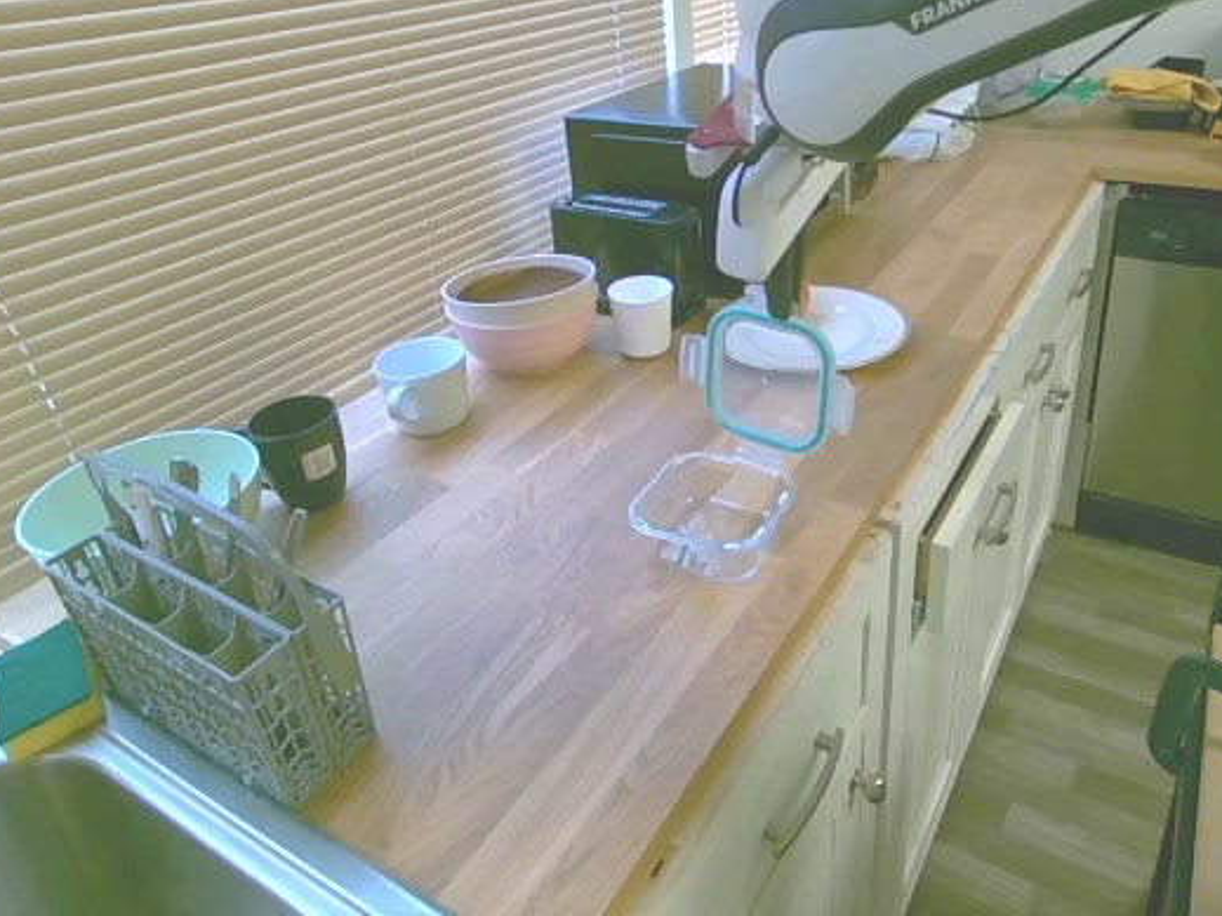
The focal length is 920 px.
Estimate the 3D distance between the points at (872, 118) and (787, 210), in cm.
18.1
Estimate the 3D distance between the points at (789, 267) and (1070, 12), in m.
0.346
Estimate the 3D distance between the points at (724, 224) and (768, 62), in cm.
15.2
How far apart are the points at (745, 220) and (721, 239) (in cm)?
2.5
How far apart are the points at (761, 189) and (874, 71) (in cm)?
15.9
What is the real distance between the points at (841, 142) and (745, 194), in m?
0.123
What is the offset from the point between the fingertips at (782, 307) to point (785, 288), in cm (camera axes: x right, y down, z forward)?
-0.1, -1.4, -3.1
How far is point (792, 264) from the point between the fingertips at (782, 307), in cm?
6.0
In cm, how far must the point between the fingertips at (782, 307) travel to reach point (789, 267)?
6.1
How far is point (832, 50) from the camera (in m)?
0.487
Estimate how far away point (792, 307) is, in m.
0.783
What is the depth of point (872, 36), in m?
0.475
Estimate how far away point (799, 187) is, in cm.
69.0
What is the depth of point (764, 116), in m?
0.642
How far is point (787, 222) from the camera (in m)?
0.682
